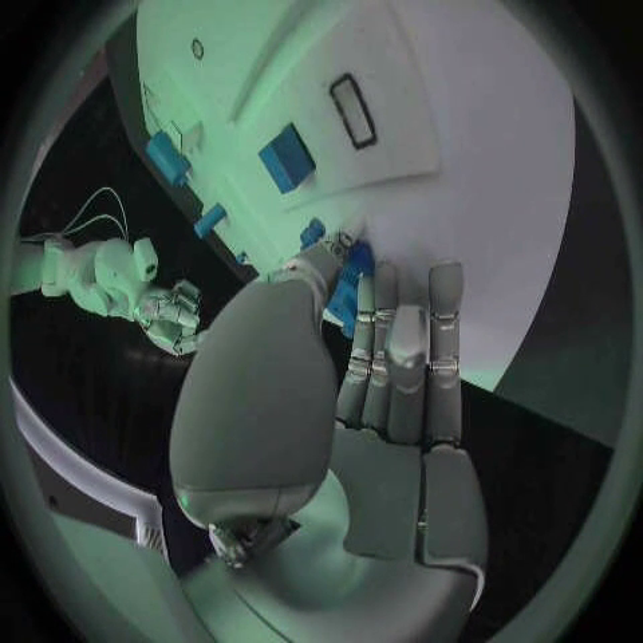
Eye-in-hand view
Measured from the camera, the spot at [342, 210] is 4.2 in away.
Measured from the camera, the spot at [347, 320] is 6.7 in away.
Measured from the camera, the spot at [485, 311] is 3.4 in away.
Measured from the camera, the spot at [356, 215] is 4.0 in away.
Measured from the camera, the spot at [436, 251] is 3.3 in away.
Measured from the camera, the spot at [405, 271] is 4.4 in away.
